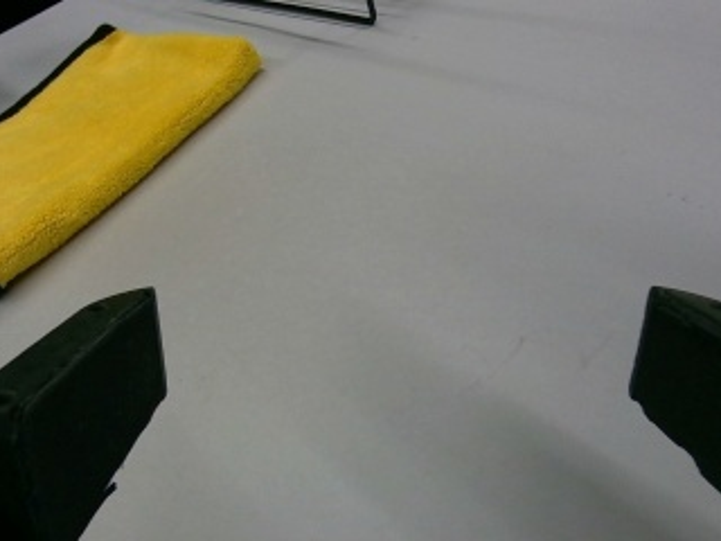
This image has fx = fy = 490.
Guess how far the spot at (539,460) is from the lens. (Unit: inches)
~5.1 in
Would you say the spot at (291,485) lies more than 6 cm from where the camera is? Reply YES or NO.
YES
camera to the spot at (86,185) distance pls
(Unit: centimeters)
~24.1 cm
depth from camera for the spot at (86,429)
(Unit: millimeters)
~67 mm
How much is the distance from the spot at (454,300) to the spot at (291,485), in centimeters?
~7.8 cm
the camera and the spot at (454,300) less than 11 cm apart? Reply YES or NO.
NO
